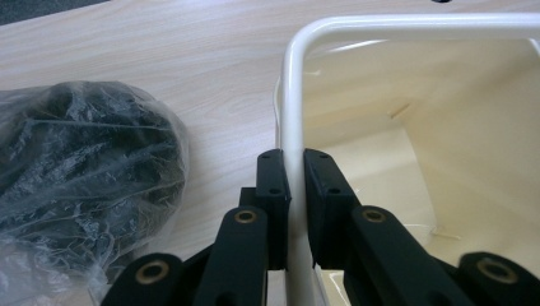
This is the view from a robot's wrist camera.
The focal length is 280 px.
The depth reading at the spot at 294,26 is 13 inches.
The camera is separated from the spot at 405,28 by 5 inches.
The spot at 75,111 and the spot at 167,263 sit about 6 inches from each other.
